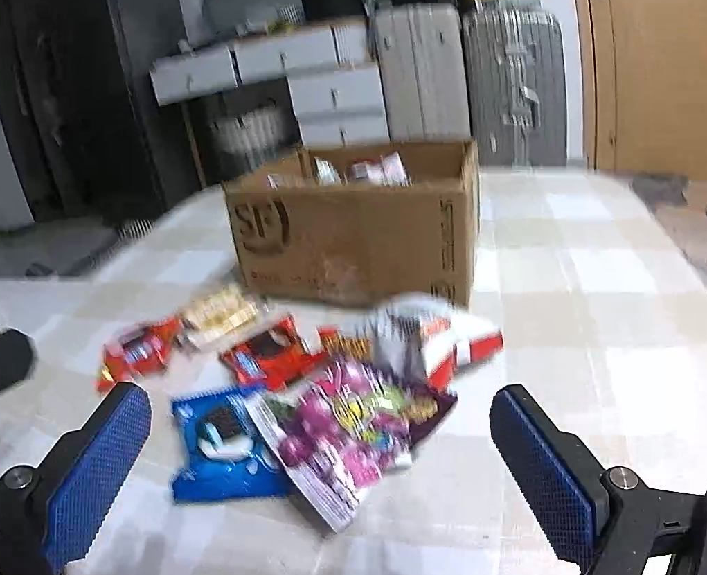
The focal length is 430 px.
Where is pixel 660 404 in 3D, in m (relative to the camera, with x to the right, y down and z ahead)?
(0.195, 0.074, 0.209)

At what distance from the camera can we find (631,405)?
21.6 centimetres

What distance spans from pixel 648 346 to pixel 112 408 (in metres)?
0.319

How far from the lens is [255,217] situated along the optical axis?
0.341 meters

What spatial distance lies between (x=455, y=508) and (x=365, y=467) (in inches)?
2.12

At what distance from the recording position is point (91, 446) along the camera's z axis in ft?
0.233

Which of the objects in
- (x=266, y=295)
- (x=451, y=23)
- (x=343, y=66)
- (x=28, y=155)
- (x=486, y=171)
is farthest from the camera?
(x=28, y=155)

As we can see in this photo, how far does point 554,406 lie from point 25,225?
3.319 metres

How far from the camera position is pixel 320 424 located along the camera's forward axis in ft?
0.641

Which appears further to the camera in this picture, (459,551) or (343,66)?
(343,66)

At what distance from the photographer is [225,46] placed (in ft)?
4.701

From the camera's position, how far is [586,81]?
158.2cm

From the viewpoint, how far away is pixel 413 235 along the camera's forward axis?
0.296 meters

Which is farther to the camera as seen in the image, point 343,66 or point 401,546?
point 343,66

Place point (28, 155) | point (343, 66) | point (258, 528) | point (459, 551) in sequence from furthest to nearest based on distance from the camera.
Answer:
point (28, 155)
point (343, 66)
point (258, 528)
point (459, 551)

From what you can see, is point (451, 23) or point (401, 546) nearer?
point (401, 546)

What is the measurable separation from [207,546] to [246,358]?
0.132 m

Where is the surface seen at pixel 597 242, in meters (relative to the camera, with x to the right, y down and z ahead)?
(0.252, -0.044, 0.385)

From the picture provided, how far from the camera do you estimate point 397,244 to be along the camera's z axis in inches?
12.00

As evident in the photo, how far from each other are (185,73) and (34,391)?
1.612m

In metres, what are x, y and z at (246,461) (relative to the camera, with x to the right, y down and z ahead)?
(-0.057, 0.096, 0.214)

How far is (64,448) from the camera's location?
6.8 cm

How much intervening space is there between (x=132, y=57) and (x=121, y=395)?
2024 mm
